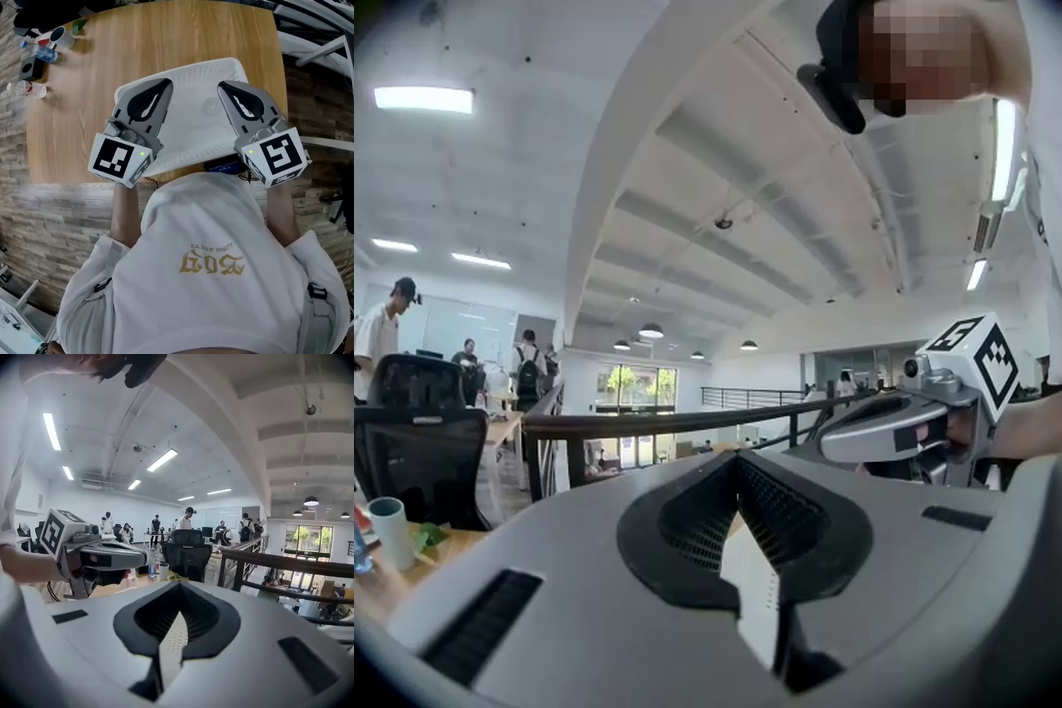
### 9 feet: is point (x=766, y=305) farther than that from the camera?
Yes

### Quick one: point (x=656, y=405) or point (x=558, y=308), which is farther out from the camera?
Point (x=656, y=405)

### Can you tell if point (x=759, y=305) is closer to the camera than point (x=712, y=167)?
No

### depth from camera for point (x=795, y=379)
20 feet

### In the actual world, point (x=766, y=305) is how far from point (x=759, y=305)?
1 foot

